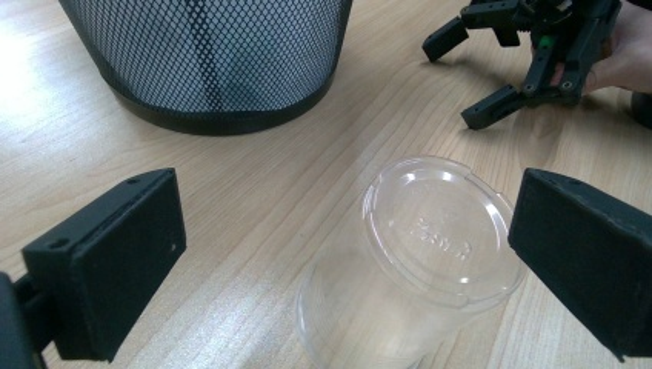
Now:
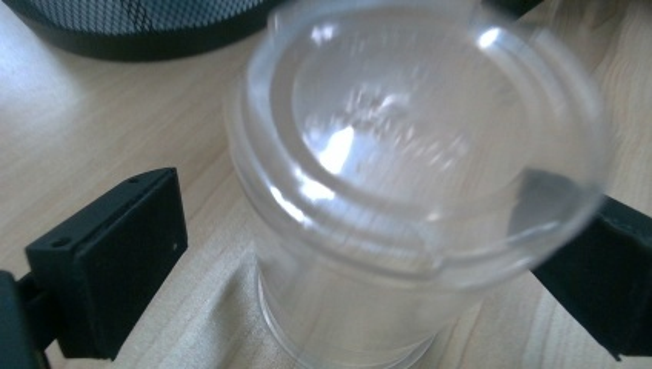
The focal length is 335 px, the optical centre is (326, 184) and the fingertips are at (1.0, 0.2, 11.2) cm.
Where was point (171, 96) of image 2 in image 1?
[229, 164]
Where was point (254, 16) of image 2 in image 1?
[298, 107]
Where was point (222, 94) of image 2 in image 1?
[267, 167]
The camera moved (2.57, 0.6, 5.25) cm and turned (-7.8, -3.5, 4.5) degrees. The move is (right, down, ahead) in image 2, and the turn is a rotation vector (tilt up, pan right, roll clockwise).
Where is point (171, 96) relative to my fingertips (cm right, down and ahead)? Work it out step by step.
Same point in image 1: (229, 164)
Lens distortion: small
With the camera's turn undone = (229, 164) rotated by (7.8, 3.5, -4.5) degrees = (246, 125)
Shift in x = 246 - 171 = 75 px
Pixels from centre = 246 - 326 = -80 px
Depth = (focal length * move right - pixels from centre * move ahead) / shift = (335 * 2.57 - (-80) * 5.25) / 75 = (860.95 - (-420)) / 75 = 1280.95 / 75 = 17.1 cm
Right of the camera = (x - centre x) * depth / focal length = (171 - 326) * 17.1 / 335 = -7.9 cm
Down from the camera = (y - centre y) * depth / focal length = (96 - 184) * 17.1 / 335 = -4.5 cm
Offset = (right, down, depth) - fingertips = (-7.9, -4.5, 17.1) - (1.0, 0.2, 11.2) = (-8.9, -4.7, 5.9) cm
Between the fingers? no
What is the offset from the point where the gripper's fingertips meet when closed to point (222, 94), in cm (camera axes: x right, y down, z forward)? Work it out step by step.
Same point in image 1: (267, 167)
Lens distortion: small
With the camera's turn undone = (267, 167) rotated by (7.8, 3.5, -4.5) degrees = (284, 125)
Shift in x = 284 - 222 = 62 px
Pixels from centre = 284 - 326 = -42 px
Depth = (focal length * move right - pixels from centre * move ahead) / shift = (335 * 2.57 - (-42) * 5.25) / 62 = (860.95 - (-220.5)) / 62 = 1081.45 / 62 = 17.4 cm
Right of the camera = (x - centre x) * depth / focal length = (222 - 326) * 17.4 / 335 = -5.4 cm
Down from the camera = (y - centre y) * depth / focal length = (94 - 184) * 17.4 / 335 = -4.7 cm
Offset = (right, down, depth) - fingertips = (-5.4, -4.7, 17.4) - (1.0, 0.2, 11.2) = (-6.4, -4.9, 6.2) cm
Between the fingers? no
